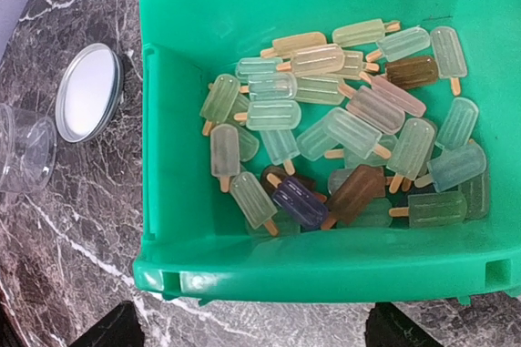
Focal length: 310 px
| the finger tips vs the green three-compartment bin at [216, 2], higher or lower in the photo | lower |
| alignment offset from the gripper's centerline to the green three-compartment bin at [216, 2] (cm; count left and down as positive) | 1.7, -9.7 |
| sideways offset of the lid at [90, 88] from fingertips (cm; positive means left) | 13.7 |
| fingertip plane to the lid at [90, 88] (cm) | 17.3 |
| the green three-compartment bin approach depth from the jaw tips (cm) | 8.2 |
